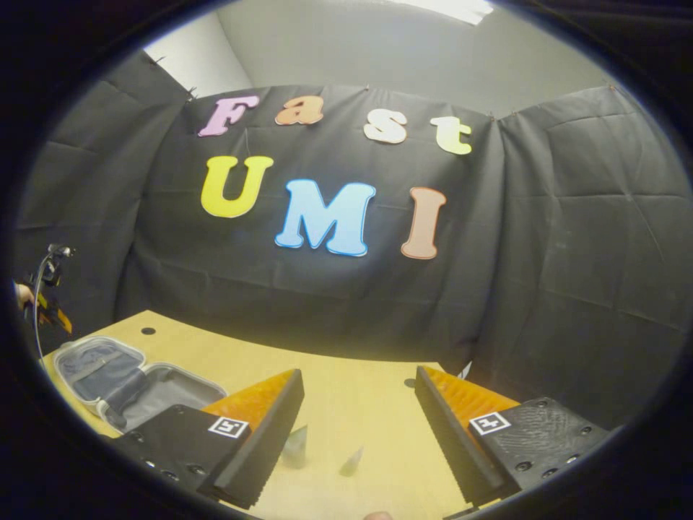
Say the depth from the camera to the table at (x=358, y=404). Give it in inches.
18.1
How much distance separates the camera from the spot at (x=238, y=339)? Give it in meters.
0.810
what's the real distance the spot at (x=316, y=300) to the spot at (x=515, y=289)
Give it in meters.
0.713
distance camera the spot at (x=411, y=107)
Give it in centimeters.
76.0
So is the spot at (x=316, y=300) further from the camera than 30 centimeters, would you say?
Yes
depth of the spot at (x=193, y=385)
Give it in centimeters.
33.7
